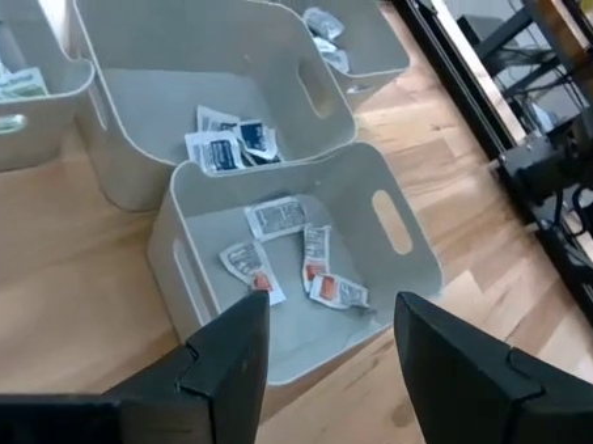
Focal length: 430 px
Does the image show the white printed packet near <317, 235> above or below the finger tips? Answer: above
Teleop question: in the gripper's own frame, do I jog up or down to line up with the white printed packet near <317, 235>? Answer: down
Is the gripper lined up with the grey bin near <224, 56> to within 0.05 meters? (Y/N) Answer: N
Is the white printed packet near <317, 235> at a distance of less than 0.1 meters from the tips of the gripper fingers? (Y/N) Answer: N
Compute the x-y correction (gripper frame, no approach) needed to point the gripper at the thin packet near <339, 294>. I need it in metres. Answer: 0.030 meters right and 0.115 meters down
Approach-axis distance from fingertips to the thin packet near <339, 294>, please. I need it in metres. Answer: 0.232 meters
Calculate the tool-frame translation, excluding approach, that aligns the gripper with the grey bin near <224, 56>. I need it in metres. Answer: 0.072 meters left and 0.080 meters up
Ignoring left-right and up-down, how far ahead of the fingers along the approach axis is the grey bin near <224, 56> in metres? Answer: 0.317 meters
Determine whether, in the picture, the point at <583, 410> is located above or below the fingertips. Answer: below
